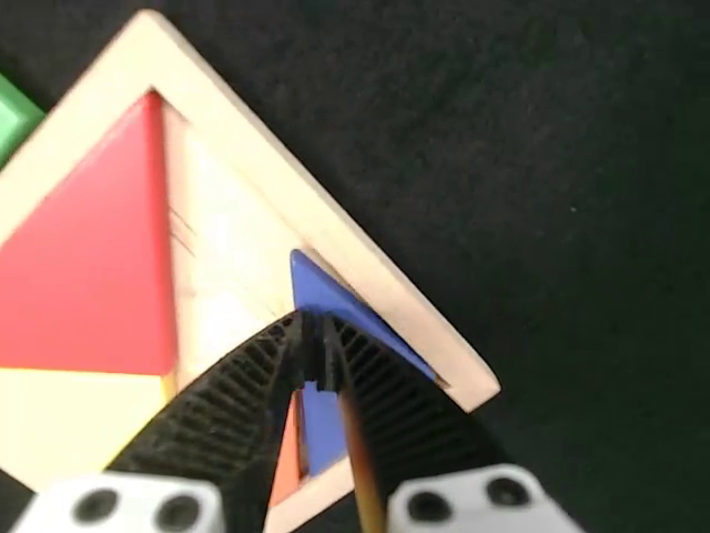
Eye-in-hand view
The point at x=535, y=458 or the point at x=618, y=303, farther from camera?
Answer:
point at x=535, y=458
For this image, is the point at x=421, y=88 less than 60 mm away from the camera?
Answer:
no
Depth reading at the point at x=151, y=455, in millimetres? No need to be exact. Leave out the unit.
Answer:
85
